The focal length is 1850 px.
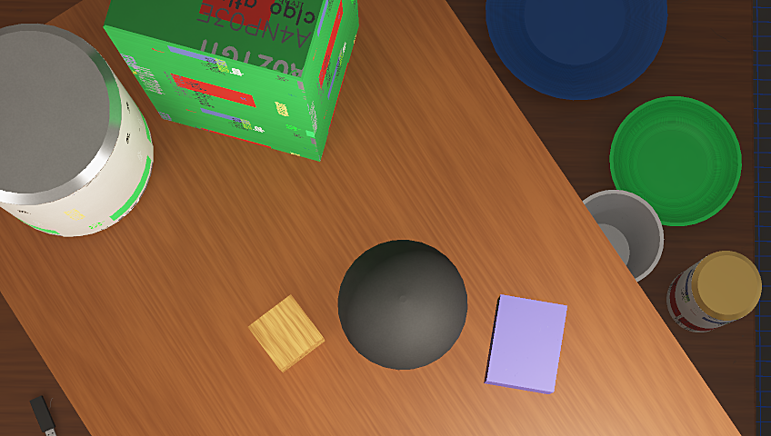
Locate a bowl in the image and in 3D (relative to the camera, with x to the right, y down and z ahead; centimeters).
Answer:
(676, 159), at (24.2, -4.9, 153.1)

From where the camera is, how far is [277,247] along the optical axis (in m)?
0.837

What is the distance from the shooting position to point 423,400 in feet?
2.716

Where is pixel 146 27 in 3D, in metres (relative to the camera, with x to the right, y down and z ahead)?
(-0.086, -0.069, 0.667)

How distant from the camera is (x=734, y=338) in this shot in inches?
59.66

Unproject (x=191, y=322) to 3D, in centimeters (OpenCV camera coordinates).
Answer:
(-8.8, 4.7, 83.3)

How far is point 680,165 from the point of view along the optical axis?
5.021 feet

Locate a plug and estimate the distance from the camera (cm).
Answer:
(43, 416), 150.1 cm

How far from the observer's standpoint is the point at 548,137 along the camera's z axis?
1.538 m

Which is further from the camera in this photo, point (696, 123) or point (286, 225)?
point (696, 123)

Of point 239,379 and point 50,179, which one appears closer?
point 50,179

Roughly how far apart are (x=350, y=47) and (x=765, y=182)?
5.453ft

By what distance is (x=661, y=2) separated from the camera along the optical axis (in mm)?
1533

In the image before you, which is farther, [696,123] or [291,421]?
[696,123]

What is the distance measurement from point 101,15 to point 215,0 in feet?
0.645

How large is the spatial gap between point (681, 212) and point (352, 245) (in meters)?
0.730

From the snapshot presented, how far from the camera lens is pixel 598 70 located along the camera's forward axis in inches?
60.48

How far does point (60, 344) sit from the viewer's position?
831 millimetres

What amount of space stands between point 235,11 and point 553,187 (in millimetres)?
225
